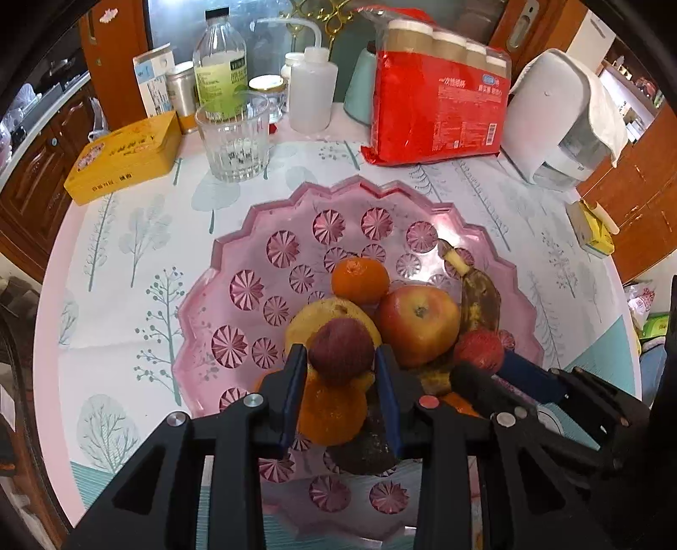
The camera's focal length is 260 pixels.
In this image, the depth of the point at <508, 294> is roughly 20 cm.
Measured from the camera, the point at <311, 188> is 19 cm away.
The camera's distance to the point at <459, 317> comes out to 19 cm.
